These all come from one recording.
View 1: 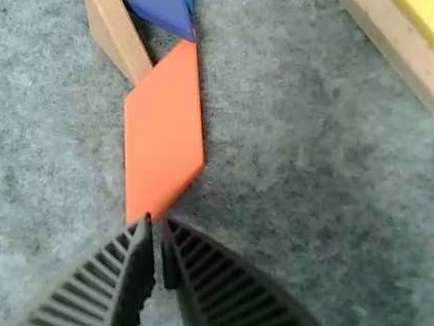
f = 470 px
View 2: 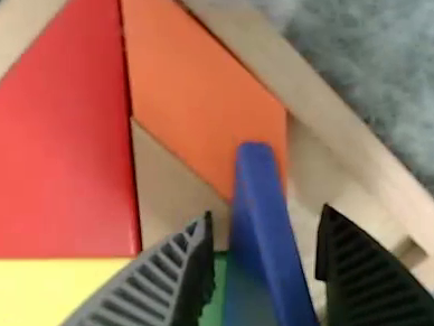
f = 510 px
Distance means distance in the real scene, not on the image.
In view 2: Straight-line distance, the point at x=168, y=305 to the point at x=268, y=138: 3.8 cm.
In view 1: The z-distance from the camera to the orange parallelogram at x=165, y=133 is 14.0 cm.
